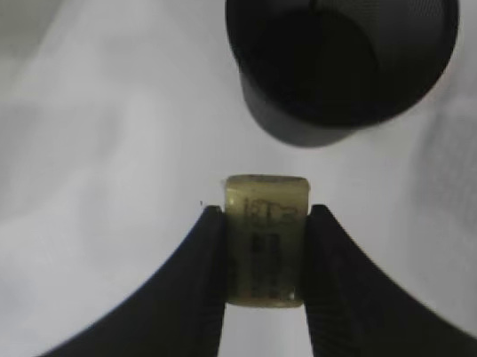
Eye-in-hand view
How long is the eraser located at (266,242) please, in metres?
Approximately 0.034 metres.
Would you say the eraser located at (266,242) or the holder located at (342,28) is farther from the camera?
The holder.
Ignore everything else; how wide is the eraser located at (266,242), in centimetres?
Approximately 1.8 centimetres.
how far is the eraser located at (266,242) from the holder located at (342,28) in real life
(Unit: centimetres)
Approximately 16.6 centimetres.
